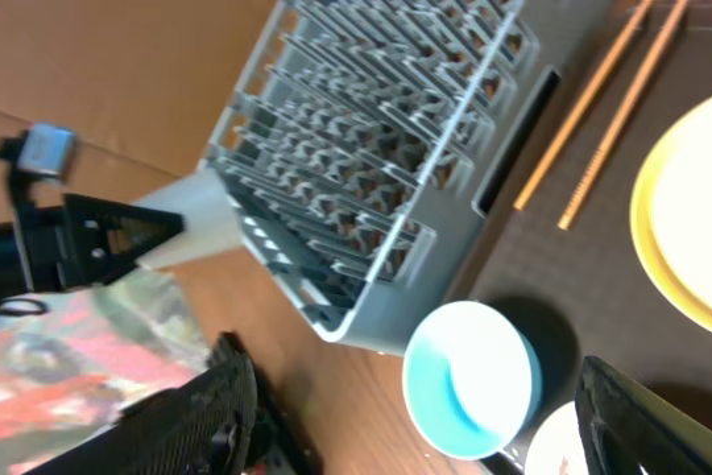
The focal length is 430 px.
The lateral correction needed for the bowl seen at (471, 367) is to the right.
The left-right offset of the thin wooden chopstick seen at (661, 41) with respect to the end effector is 20.3 centimetres to the right.
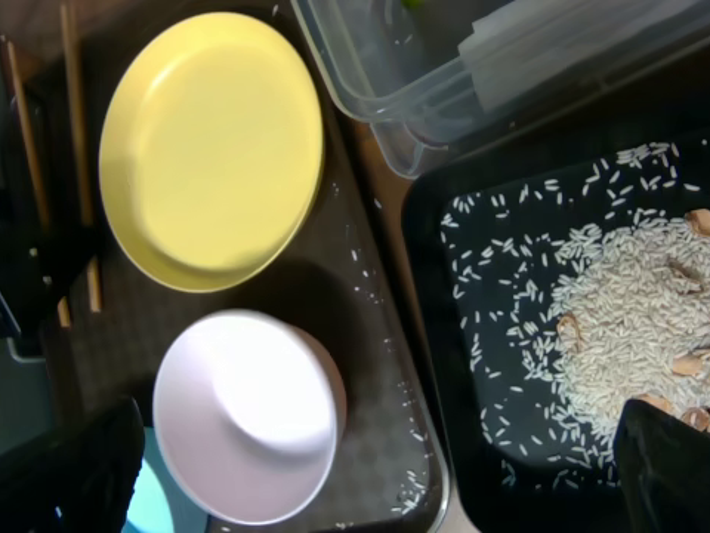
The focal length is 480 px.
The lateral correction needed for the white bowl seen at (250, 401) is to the left.
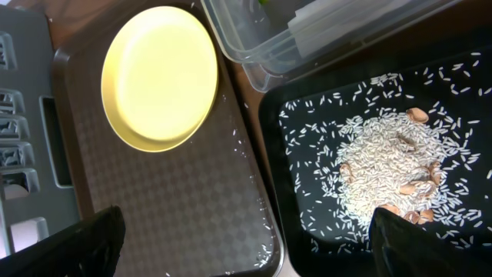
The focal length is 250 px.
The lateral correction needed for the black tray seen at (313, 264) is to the right.
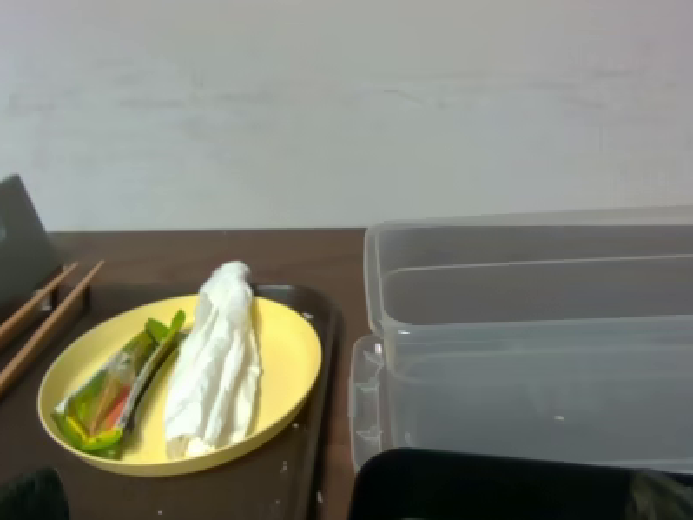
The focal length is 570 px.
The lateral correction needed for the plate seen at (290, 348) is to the left.
